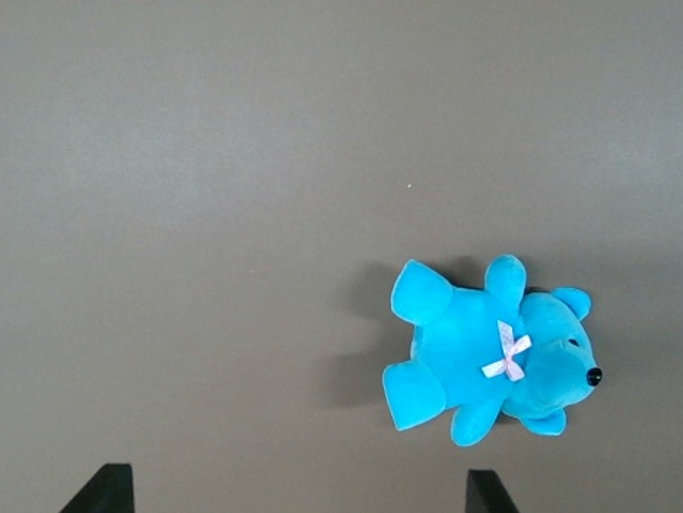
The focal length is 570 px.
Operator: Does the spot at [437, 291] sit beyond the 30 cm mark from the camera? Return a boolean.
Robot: True
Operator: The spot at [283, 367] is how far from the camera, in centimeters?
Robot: 55.7
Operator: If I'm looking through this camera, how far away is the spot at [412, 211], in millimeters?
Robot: 534
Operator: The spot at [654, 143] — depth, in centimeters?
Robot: 52.1
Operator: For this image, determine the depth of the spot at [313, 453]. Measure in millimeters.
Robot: 566
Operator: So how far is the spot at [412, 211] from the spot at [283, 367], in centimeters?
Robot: 19.7
